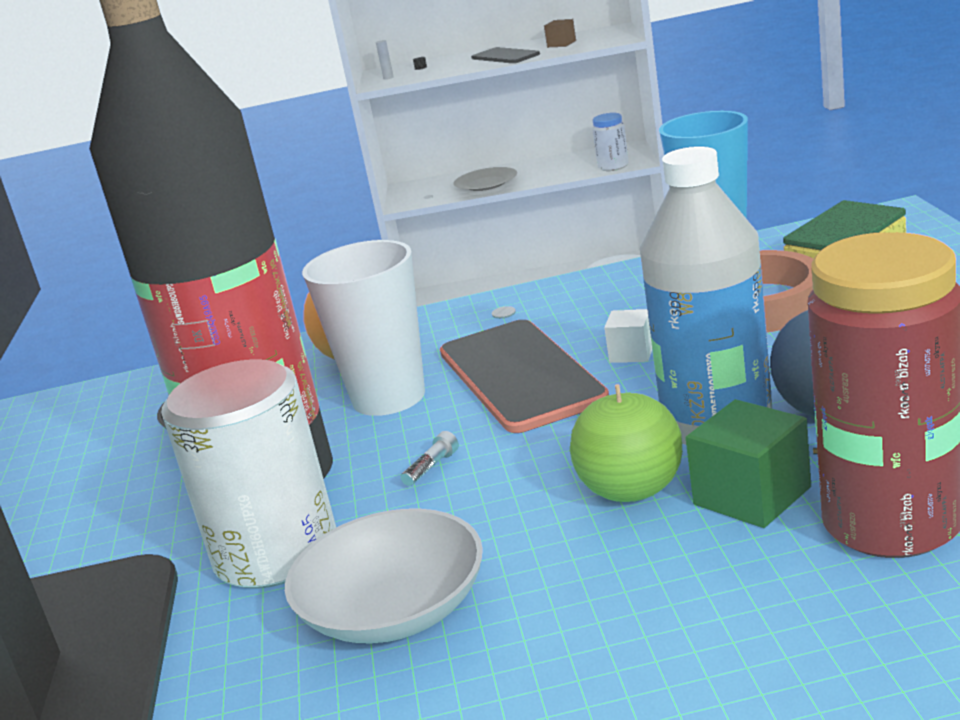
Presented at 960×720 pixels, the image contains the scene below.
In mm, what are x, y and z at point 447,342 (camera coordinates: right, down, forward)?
(-24, -13, 916)

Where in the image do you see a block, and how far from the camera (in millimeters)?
[628, 336], 844 millimeters

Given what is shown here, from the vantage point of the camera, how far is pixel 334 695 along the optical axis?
1.942 feet

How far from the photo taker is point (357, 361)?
0.825 metres

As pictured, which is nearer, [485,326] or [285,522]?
[285,522]

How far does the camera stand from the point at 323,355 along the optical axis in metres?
0.955

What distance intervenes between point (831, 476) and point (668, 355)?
14.3cm

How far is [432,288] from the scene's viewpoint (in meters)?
2.954

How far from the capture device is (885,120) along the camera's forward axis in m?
3.541

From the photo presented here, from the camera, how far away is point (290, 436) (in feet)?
2.159

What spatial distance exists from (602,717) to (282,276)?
333 mm

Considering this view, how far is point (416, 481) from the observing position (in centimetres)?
75.0

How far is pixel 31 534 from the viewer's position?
0.784 m

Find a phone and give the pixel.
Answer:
(522,375)

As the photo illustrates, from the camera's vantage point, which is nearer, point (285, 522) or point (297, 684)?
point (297, 684)

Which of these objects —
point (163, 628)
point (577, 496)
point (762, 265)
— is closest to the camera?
point (163, 628)

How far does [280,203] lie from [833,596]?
3.418 m

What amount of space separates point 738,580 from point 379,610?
185mm

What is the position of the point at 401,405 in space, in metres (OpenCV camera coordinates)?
(-0.054, 0.031, 0.846)
